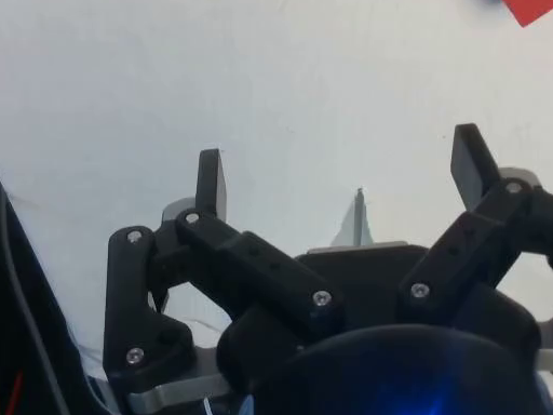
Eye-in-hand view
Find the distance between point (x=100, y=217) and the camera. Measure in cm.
73.4
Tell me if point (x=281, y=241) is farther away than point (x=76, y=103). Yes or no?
Yes.
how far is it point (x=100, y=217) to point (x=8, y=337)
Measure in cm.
61.2
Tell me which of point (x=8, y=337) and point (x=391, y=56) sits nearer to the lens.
point (x=391, y=56)
